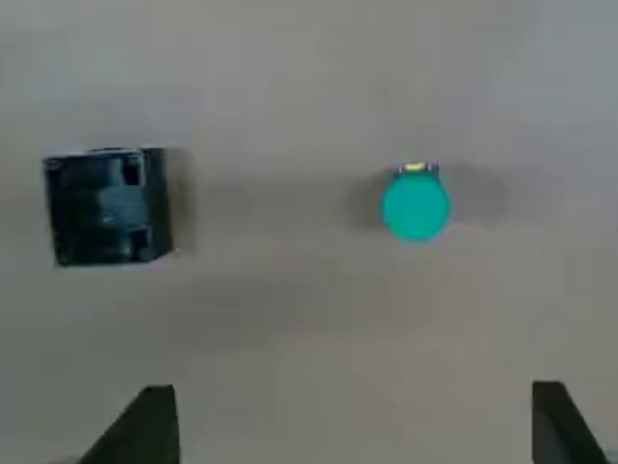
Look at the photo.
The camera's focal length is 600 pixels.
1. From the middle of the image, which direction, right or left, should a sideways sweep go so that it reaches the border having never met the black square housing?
right
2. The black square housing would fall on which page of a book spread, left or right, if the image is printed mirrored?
right
